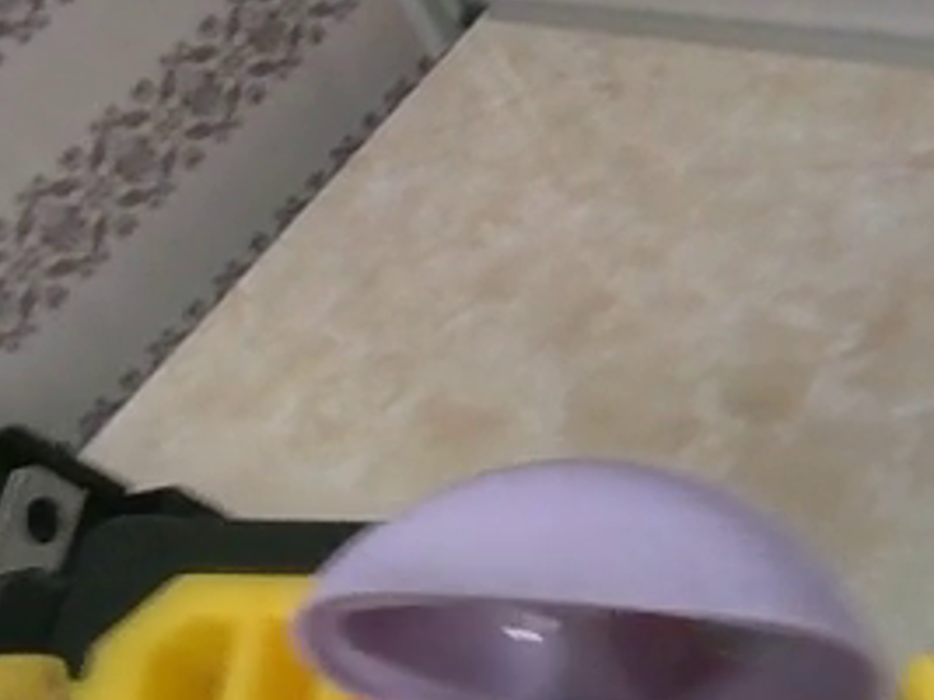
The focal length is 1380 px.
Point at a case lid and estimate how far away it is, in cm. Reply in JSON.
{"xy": [603, 593], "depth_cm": 10.1}
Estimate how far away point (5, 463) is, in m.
0.17
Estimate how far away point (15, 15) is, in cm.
76.6
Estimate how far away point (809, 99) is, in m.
0.70
